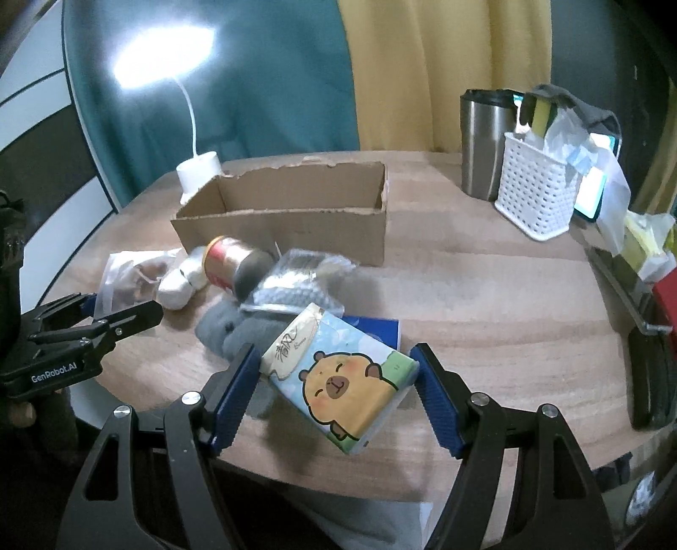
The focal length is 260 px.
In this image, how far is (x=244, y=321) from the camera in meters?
0.181

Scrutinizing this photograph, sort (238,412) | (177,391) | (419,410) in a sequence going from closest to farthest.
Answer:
(238,412) → (419,410) → (177,391)

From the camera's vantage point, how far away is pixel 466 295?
22.3 cm

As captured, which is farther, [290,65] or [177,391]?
[290,65]

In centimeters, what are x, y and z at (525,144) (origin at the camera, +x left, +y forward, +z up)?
(-22.0, 21.3, 15.4)

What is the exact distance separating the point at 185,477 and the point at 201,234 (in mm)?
284

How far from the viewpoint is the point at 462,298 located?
22.1cm

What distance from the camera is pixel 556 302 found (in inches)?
7.68

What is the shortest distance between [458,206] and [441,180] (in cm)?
8.9

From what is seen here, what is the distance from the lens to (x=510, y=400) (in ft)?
0.487

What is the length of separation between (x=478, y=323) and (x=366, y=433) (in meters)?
0.163

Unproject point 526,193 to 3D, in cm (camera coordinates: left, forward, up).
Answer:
(-23.2, 24.4, 10.2)

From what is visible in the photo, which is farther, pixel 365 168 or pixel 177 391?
pixel 365 168

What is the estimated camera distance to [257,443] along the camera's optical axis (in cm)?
15.5

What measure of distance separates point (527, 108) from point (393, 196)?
24.3 centimetres

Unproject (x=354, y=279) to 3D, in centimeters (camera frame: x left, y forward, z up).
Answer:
(-1.8, 25.7, -0.2)

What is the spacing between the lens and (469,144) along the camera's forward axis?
0.296 meters

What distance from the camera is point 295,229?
245mm

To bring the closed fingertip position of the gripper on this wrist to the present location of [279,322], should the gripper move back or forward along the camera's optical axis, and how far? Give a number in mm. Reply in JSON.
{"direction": "forward", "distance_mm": 50}

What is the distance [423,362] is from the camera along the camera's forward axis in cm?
9.8

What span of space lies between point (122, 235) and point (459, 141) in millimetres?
765

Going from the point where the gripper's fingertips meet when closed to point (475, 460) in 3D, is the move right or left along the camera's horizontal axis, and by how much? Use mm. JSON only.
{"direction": "right", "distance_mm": 34}

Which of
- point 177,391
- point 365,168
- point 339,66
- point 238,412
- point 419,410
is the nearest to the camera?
point 238,412

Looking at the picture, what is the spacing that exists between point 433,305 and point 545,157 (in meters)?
0.215

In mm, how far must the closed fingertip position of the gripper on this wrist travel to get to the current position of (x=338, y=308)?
72

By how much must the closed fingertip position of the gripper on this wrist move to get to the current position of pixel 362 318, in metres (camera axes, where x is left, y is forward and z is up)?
(-0.020, 0.075, 0.004)
